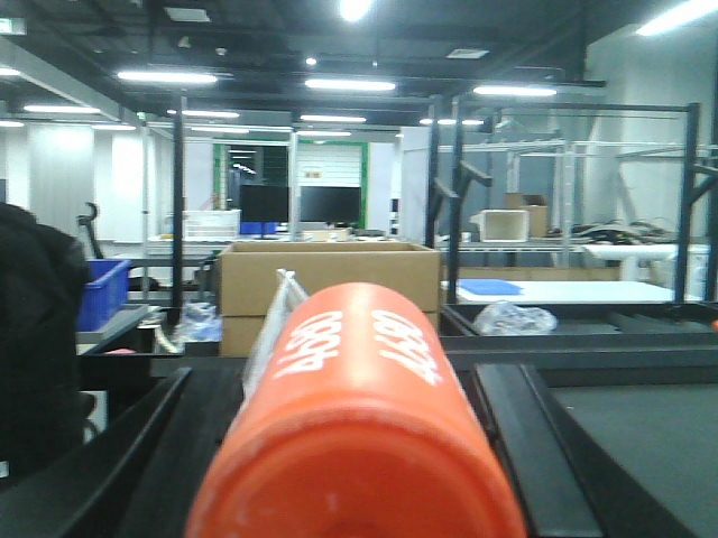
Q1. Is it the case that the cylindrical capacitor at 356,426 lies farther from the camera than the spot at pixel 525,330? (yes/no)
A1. No

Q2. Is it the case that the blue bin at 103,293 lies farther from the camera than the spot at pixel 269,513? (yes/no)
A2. Yes

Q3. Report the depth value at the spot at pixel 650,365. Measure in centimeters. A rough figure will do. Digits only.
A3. 120

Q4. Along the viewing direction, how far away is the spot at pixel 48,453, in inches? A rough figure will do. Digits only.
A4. 42

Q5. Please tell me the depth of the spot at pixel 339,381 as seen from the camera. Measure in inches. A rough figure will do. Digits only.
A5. 3

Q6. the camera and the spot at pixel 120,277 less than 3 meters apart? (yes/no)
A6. Yes

